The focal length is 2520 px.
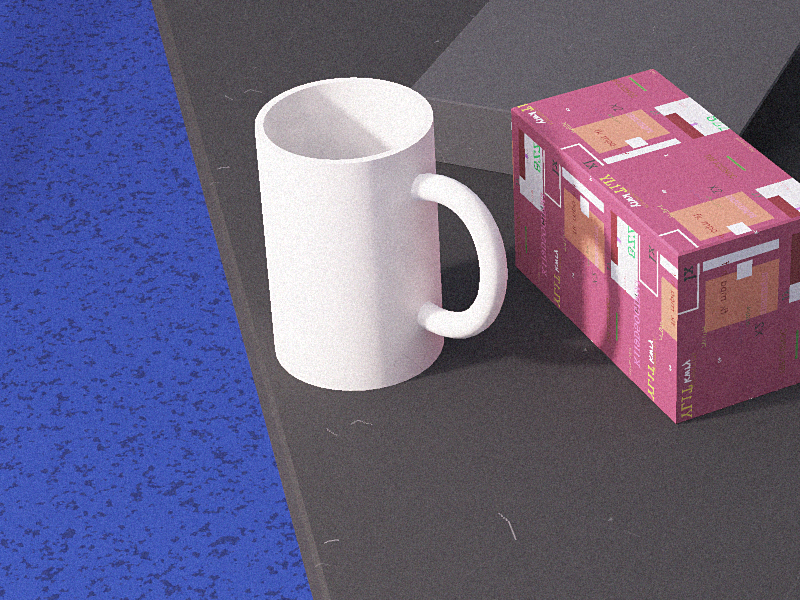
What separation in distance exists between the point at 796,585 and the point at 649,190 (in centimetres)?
16.2

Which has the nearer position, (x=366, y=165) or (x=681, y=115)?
(x=366, y=165)

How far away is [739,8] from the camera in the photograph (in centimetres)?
113.7

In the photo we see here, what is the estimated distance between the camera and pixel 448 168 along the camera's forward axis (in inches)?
42.99

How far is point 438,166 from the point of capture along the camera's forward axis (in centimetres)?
109.4

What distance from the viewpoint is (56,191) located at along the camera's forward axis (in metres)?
2.694

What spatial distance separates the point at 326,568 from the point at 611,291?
16.2cm

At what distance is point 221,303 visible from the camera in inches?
98.07

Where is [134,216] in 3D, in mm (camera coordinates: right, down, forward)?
(-278, -88, 2642)

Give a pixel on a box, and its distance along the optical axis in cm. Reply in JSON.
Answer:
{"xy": [661, 240], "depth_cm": 89.4}

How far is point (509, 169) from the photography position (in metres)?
1.082

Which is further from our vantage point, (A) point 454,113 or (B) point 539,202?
(A) point 454,113

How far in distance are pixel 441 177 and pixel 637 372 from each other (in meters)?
0.107

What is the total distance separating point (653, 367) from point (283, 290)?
0.141 meters

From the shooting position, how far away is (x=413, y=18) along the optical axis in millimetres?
1216

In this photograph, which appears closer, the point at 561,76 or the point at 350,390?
the point at 350,390

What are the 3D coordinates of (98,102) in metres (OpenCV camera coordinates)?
(-0.342, -0.224, 2.860)

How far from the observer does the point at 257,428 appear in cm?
230.9
